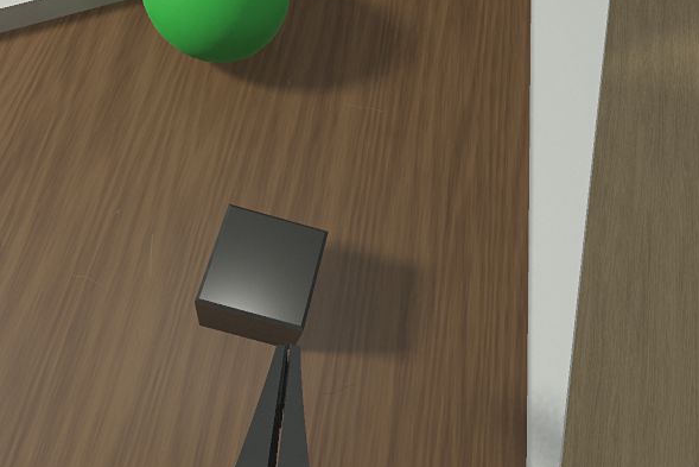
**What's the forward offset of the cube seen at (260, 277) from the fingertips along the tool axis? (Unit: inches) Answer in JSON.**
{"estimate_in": 1.7}

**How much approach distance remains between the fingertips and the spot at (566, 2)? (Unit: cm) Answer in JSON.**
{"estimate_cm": 23.6}

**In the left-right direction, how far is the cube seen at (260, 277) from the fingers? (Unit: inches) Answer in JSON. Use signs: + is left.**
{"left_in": 0.5}

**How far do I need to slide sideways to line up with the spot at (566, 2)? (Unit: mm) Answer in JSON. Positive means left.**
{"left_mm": -154}

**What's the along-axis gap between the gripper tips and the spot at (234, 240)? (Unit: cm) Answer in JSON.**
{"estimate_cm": 5.2}

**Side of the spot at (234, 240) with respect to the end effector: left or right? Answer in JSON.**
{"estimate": "left"}

